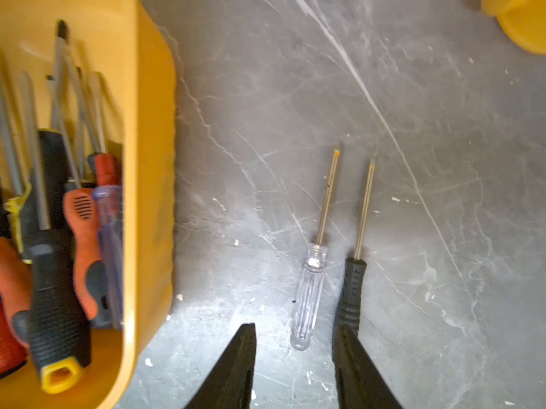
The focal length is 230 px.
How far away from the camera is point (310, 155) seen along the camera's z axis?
175 millimetres

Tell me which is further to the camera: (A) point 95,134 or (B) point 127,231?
(A) point 95,134

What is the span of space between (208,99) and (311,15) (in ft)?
0.315

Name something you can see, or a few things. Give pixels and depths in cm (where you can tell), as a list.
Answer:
- clear-handled screwdriver [307, 294]
- black-handled screwdriver [353, 290]: 16.3 cm

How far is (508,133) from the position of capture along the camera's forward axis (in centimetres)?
16.7

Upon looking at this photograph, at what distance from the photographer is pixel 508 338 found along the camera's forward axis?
0.175m

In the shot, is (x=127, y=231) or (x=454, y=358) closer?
(x=127, y=231)

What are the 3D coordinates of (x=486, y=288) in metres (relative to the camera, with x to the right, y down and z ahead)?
(0.173, 0.063, 0.174)

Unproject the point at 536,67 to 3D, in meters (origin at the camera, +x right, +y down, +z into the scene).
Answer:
(0.203, -0.099, 0.164)

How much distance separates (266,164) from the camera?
0.176 meters

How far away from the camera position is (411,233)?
174mm

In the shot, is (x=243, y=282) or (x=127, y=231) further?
(x=243, y=282)

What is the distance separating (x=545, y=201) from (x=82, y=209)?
0.336 m

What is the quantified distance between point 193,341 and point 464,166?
0.249m

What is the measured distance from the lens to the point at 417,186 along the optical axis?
17.2 cm

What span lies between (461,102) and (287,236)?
16.6 cm

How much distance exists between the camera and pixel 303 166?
175 mm

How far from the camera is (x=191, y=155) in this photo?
7.03 inches
